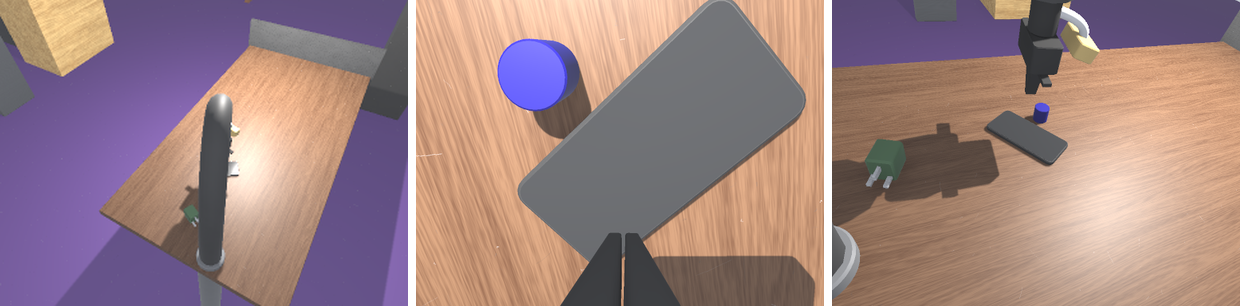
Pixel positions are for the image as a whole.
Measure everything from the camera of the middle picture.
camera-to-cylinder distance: 13.4 cm
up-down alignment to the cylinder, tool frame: 4.4 cm up
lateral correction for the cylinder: left
